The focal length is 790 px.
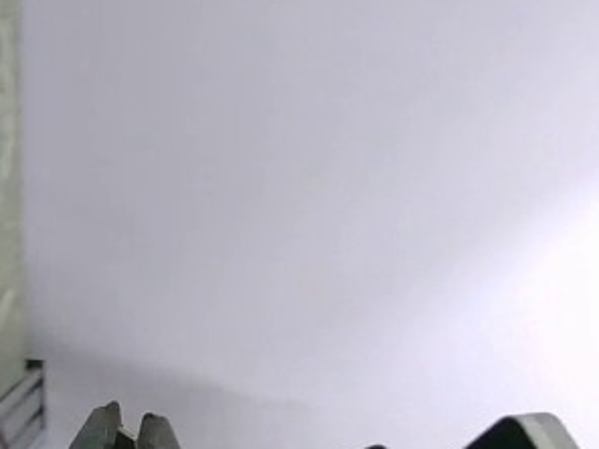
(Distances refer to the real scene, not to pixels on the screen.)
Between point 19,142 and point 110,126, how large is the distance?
88mm

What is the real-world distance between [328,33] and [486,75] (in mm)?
140

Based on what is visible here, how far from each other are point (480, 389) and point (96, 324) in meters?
0.368

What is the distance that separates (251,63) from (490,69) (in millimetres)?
204

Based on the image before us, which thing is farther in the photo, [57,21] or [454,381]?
[454,381]

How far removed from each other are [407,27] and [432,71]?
0.043 meters

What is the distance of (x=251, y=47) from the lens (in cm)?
72.5

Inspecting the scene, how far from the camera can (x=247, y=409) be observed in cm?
75.9

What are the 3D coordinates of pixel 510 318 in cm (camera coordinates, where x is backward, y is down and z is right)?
(-75.5, 8.8, 19.0)

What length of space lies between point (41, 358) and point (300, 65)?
36.9 cm

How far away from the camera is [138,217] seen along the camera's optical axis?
734 millimetres

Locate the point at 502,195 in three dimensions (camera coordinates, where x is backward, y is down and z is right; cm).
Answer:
(-74.4, -2.3, 17.5)

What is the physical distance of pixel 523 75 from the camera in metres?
0.735

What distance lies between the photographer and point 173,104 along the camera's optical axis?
28.58 inches

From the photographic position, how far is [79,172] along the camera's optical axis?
2.386 feet

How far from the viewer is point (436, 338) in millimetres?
756

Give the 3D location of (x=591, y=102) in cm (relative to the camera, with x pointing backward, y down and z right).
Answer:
(-73.8, -10.0, 24.3)

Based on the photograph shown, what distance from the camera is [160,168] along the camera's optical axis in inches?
28.78

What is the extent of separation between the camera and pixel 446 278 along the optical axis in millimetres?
750
